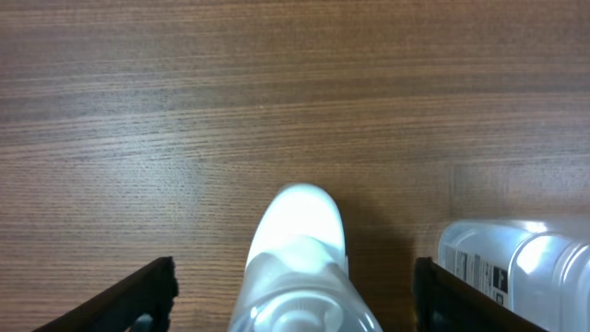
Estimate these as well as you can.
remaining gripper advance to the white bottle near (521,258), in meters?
0.021

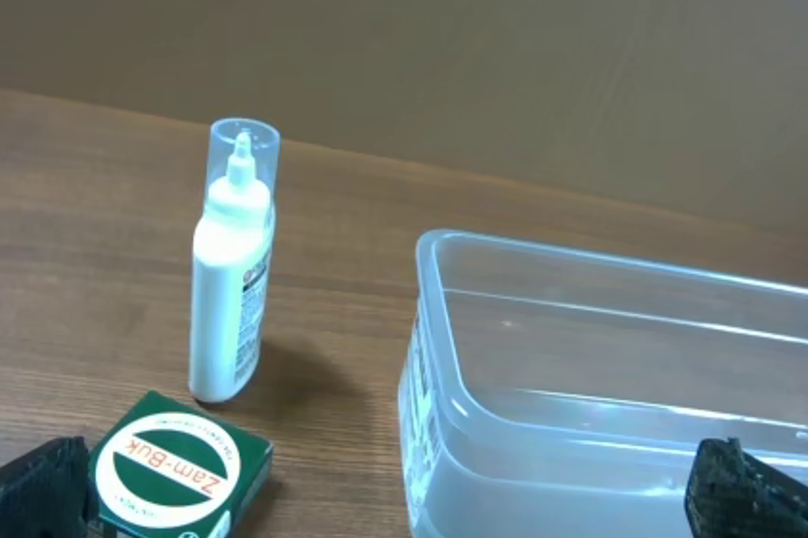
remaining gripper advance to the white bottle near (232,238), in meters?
0.171

